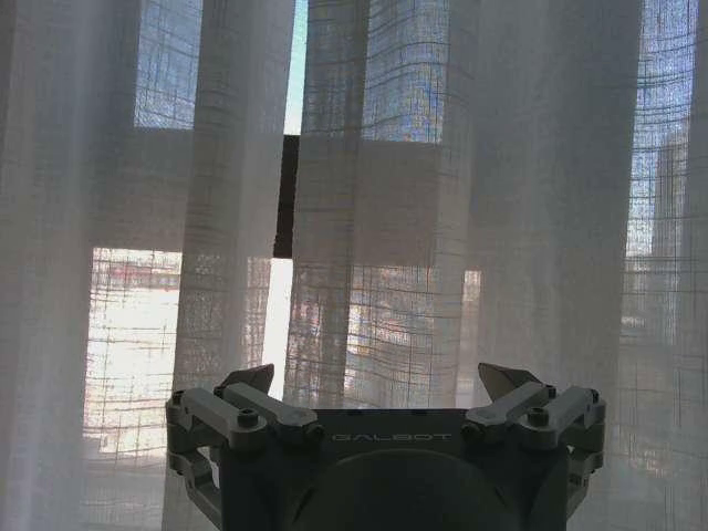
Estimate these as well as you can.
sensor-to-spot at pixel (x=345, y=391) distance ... 41.2 cm
